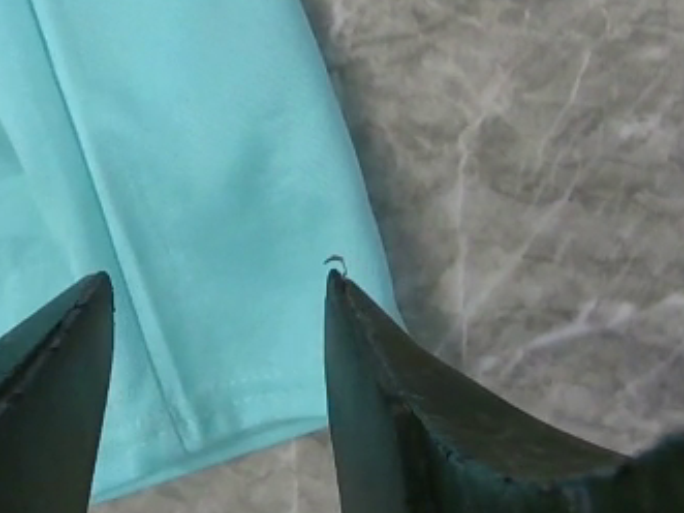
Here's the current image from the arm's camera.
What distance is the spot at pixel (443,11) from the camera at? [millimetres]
211 mm.
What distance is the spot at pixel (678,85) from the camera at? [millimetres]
205 mm.
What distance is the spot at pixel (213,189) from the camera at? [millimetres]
232 mm.
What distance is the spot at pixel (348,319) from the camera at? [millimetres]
122 mm.
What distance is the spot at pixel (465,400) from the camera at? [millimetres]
93 mm.
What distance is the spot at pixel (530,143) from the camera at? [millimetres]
214 mm.
